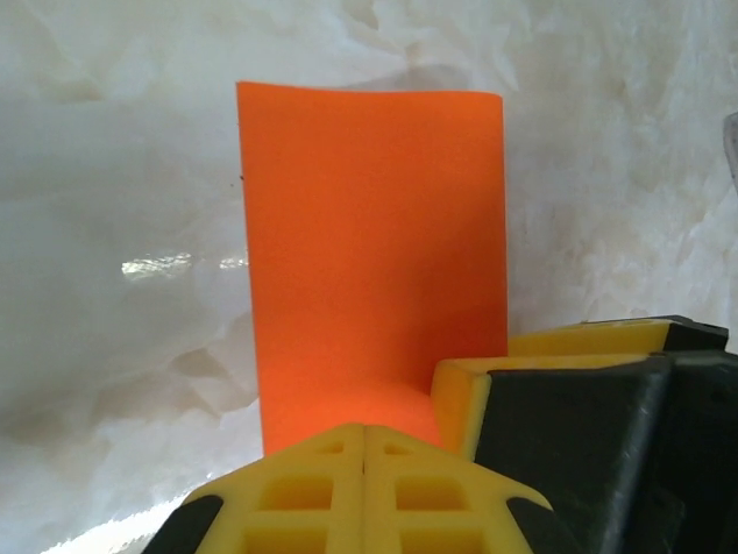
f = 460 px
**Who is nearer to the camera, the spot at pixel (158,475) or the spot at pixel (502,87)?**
the spot at pixel (158,475)

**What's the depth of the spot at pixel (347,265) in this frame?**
0.143 m

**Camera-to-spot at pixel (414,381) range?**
0.159 m

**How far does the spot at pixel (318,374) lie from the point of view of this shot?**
0.140 m

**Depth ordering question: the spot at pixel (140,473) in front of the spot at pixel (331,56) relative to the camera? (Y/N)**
Y

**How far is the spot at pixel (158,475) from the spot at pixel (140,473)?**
0.005 m

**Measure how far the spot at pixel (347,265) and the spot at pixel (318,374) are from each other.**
0.034 m

